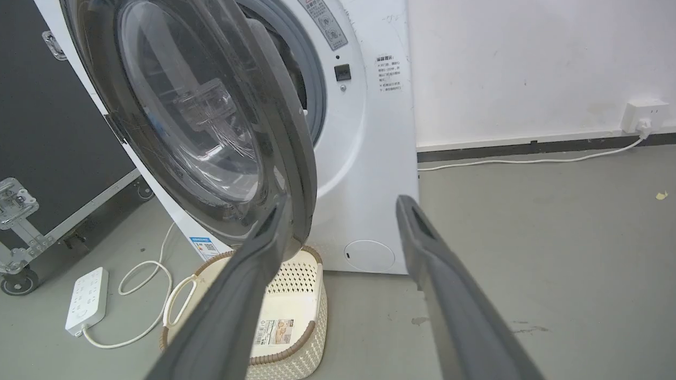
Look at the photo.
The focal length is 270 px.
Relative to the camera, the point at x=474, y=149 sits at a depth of 0.937 m.
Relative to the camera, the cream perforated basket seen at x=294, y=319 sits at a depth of 0.596 m.
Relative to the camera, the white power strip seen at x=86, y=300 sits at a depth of 0.753 m.
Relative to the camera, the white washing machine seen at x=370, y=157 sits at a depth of 0.441 m.
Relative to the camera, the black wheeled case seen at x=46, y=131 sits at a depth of 0.854 m.
